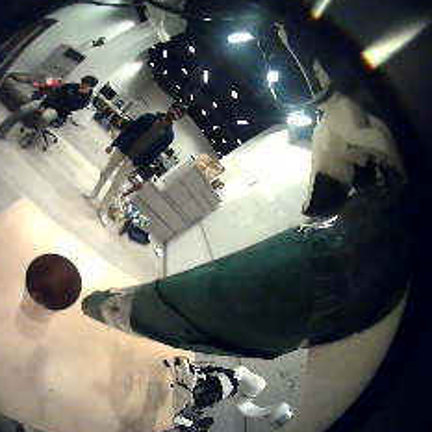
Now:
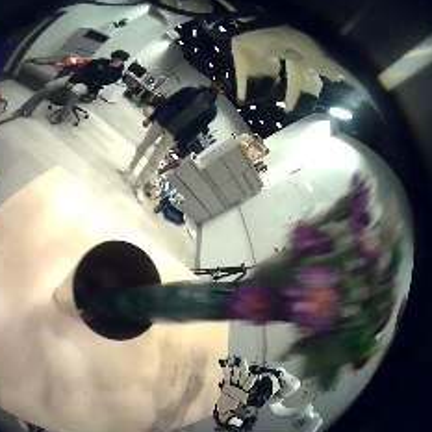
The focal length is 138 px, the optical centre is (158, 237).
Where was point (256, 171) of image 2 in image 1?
[213, 188]
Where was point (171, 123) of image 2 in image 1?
[130, 149]
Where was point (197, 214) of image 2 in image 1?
[161, 232]
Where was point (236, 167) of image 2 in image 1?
[194, 186]
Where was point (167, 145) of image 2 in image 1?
[128, 170]
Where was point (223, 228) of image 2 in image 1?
[186, 244]
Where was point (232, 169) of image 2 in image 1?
[190, 188]
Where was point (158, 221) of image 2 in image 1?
[123, 242]
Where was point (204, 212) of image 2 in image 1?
[168, 230]
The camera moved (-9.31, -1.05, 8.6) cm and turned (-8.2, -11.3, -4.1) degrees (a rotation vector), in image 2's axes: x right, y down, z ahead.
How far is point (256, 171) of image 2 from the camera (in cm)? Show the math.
Match in image 1: (213, 188)
Lens distortion: too large to triangulate
Depth by eye: about 145.9 cm
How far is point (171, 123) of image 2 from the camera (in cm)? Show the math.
Match in image 1: (130, 149)
Lens distortion: too large to triangulate
Depth by eye: about 106.7 cm
